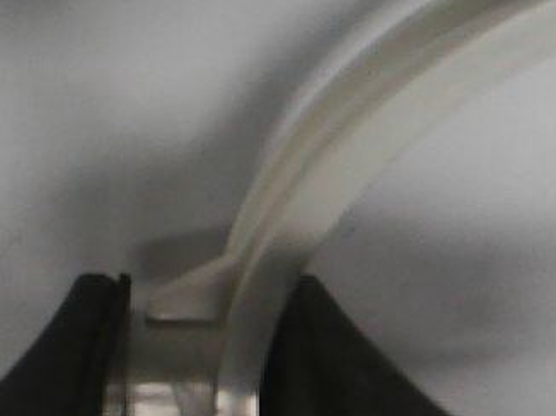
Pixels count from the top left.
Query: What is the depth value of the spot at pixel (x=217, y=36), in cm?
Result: Approx. 12.6 cm.
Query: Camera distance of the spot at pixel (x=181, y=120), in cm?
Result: Approx. 12.9 cm.
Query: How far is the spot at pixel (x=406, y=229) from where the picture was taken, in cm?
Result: Approx. 14.9 cm.
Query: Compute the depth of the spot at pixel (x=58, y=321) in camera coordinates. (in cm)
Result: Approx. 10.4 cm.
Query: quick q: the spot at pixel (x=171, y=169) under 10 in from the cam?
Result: Yes.
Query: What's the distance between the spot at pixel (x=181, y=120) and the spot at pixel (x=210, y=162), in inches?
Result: Approx. 0.3 in.
